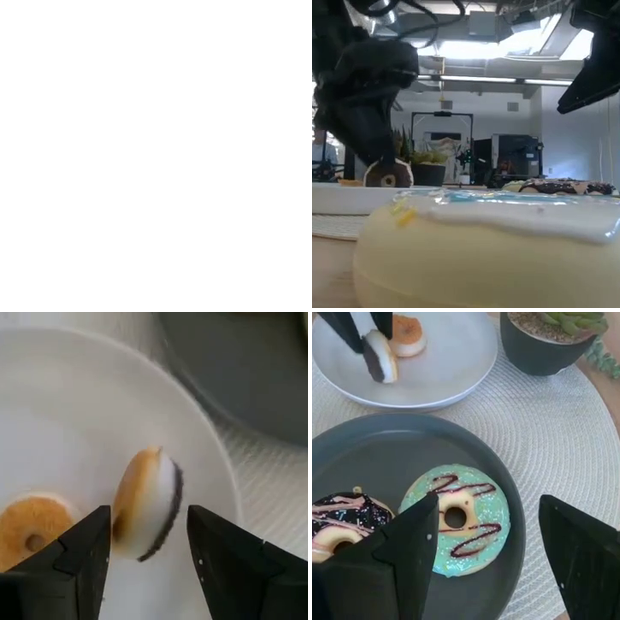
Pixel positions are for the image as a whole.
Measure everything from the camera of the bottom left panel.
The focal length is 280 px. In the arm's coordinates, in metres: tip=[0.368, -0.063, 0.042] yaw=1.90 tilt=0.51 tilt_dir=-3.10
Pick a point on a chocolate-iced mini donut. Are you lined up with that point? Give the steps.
Chocolate-iced mini donut: at (147, 510)
Going straight down, the gripper lands at: (141, 517)
Offset right in the picture ~ 0.000 m
Offset up in the picture ~ 0.003 m
Picture right, in the arm's axes = (cos(yaw), sin(yaw)) = (cos(1.90), sin(1.90)) = (-0.323, 0.946)
Picture up, in the arm's axes = (-sin(yaw), cos(yaw)) = (-0.946, -0.323)
Move = offset right * picture right + offset up * picture up = 0.000 * (-0.323, 0.946) + 0.003 * (-0.946, -0.323) = (-0.003, -0.001) m
Goal = tip + move = (0.368, -0.063) + (-0.003, -0.001) = (0.365, -0.064) m
Length of the move = sqrt((-0.003)**2 + (-0.001)**2) = 0.003 m
Lined up (within 0.02 m)? 0.003 < 0.02, so yes
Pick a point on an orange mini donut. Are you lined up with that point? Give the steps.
Orange mini donut: at (28, 533)
Going straight down, the gripper lands at: (141, 517)
Offset right in the picture ~ -0.046 m
Offset up in the picture ~ -0.008 m
Picture right, in the arm's axes = (cos(yaw), sin(yaw)) = (cos(1.90), sin(1.90)) = (-0.323, 0.946)
Picture up, in the arm's axes = (-sin(yaw), cos(yaw)) = (-0.946, -0.323)
Move = offset right * picture right + offset up * picture up = -0.046 * (-0.323, 0.946) + (-0.008) * (-0.946, -0.323) = (0.022, -0.041) m
Goal = tip + move = (0.368, -0.063) + (0.022, -0.041) = (0.390, -0.104) m
Length of the move = sqrt(0.022**2 + (-0.041)**2) = 0.047 m
Lined up (within 0.02 m)? 0.047 >= 0.02, so no
